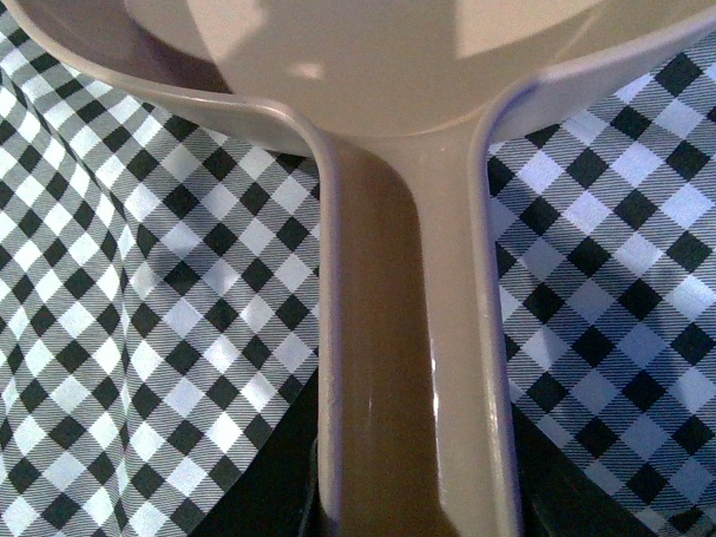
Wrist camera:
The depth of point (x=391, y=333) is 89 mm.
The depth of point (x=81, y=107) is 182 mm.
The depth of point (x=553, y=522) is 61 mm.
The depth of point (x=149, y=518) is 164 mm.
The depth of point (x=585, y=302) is 142 mm.
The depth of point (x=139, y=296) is 163 mm.
